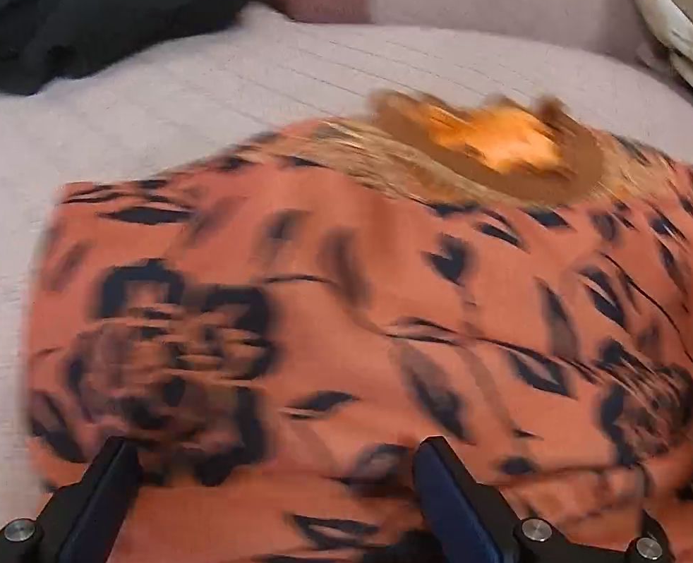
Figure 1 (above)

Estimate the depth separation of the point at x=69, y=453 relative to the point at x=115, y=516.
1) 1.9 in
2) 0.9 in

2

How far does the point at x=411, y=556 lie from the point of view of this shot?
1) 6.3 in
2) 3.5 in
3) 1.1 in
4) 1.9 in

2

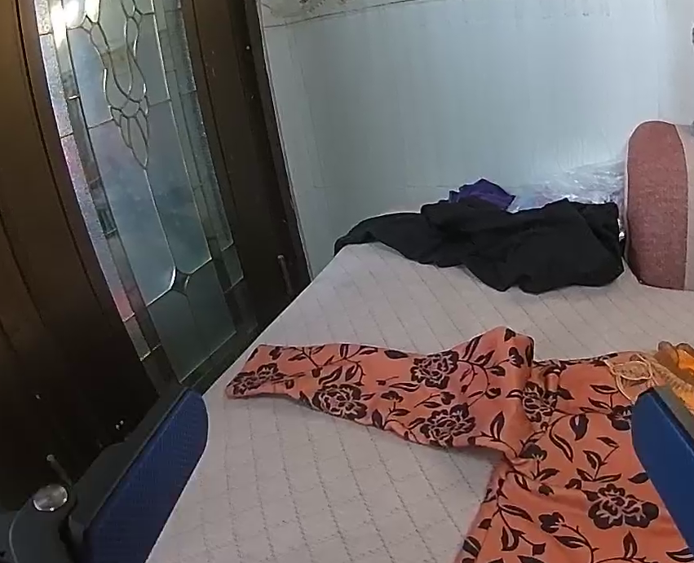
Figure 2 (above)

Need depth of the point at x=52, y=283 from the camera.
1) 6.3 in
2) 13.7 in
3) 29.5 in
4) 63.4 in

3

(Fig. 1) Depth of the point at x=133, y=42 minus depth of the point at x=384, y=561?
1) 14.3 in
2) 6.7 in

2

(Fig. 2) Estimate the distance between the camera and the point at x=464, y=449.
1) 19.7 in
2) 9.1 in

1

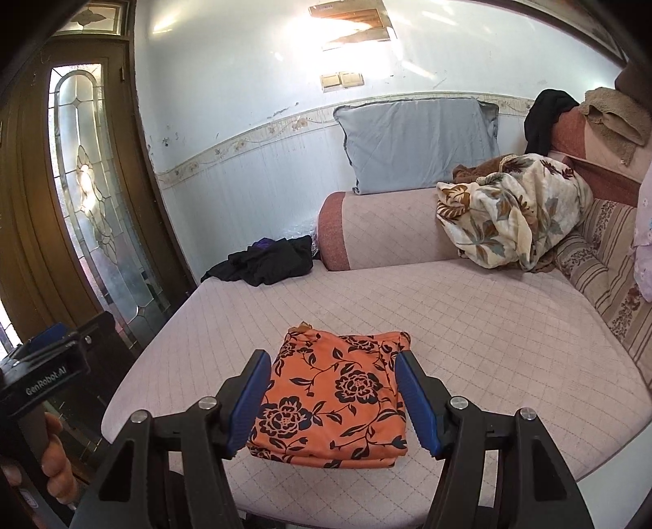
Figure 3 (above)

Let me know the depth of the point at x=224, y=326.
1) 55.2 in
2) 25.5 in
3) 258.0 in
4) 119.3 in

2

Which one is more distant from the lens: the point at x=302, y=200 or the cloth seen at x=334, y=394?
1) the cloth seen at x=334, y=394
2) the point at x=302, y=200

2

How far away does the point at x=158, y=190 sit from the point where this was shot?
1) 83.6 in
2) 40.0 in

2

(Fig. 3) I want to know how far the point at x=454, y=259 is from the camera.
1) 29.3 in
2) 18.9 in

1

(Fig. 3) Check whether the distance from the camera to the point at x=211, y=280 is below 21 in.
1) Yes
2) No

2

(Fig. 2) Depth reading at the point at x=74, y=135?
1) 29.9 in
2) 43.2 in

1

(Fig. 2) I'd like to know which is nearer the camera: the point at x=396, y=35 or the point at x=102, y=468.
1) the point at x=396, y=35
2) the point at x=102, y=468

2

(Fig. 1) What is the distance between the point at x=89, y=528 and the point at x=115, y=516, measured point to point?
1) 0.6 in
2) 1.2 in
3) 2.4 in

1

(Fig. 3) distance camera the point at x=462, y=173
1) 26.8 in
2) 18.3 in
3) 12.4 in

1

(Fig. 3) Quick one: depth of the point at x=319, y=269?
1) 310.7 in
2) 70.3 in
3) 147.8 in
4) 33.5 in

4

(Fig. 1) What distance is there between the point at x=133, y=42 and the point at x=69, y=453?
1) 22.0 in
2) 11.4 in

2

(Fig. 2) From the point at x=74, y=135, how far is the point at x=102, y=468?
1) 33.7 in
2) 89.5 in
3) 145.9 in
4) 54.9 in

1

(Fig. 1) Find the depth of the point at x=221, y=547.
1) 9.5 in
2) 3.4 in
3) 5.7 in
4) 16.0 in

2

